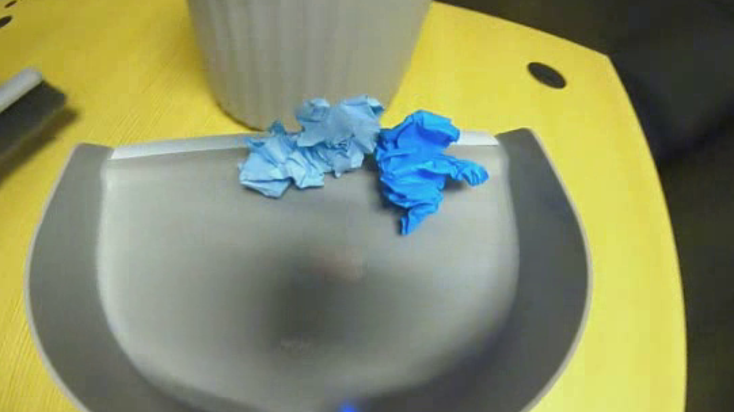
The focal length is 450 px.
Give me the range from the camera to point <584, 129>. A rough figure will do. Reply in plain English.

It's 44 cm away.

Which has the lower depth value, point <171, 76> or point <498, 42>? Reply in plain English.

Point <171, 76> is closer to the camera.

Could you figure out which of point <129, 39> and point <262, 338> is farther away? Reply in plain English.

It would be point <129, 39>.

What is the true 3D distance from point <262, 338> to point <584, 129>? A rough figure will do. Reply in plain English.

Somewhere around 43 cm.

